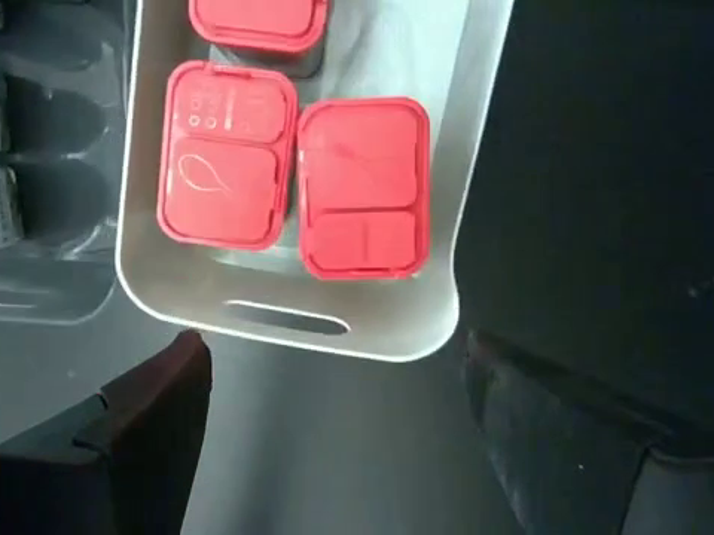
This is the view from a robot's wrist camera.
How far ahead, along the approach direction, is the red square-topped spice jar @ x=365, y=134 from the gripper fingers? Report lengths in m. about 0.085 meters
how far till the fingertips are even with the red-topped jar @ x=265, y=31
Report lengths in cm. about 8.4 centimeters
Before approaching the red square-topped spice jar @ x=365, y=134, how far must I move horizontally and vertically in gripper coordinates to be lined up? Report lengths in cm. right: 1.6 centimeters, then up: 4.2 centimeters
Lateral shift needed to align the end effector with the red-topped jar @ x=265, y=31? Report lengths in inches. left: 0.8 inches
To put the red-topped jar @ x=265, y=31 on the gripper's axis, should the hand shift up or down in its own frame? up
